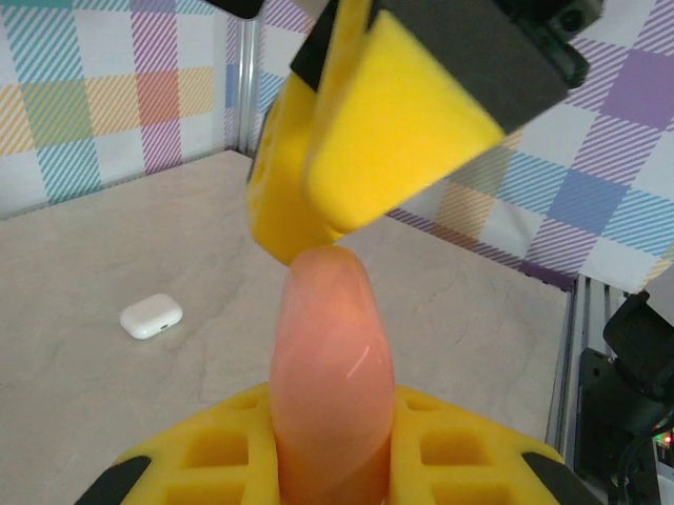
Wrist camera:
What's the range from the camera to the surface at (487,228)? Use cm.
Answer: 75.7 centimetres
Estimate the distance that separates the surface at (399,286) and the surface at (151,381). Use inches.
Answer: 13.4 inches
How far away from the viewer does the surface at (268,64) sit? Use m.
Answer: 0.849 metres
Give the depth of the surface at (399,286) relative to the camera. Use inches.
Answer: 23.1 inches
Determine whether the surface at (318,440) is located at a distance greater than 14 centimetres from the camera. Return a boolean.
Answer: false
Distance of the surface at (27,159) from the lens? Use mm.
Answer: 570 millimetres
